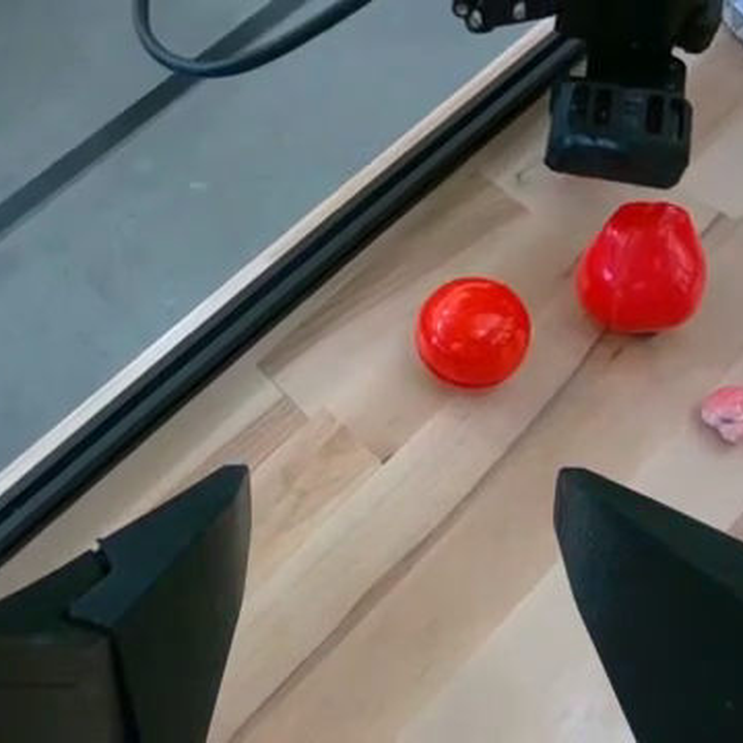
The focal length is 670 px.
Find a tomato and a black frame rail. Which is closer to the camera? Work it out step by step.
Tomato: pixel (473, 329), depth ≈ 30.8 cm
Black frame rail: pixel (296, 269), depth ≈ 36.6 cm
Depths: 30.8 < 36.6
Answer: tomato
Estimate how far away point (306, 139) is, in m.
1.522
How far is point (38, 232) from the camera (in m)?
1.507
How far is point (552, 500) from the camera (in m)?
0.311
